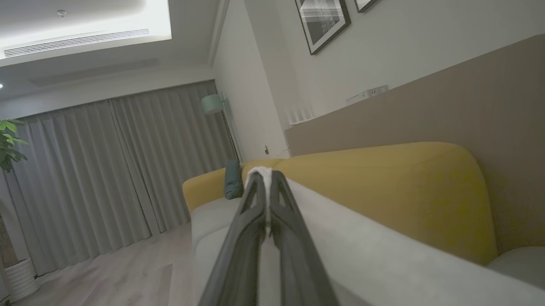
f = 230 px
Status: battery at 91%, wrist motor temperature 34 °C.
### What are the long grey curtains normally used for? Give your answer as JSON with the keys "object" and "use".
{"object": "curtains", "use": "blocking light and giving privacy"}

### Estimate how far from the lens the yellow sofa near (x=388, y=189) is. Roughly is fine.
approximately 68 cm

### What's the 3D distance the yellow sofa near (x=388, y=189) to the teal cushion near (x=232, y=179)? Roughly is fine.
approximately 189 cm

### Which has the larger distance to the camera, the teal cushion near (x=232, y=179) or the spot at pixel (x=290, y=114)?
the teal cushion near (x=232, y=179)

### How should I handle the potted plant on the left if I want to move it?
Lift it by the pot, keeping it upright.

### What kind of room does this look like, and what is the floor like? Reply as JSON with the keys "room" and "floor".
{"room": "living room", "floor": "light wood-look planks"}

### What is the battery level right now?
The battery is at 91%.

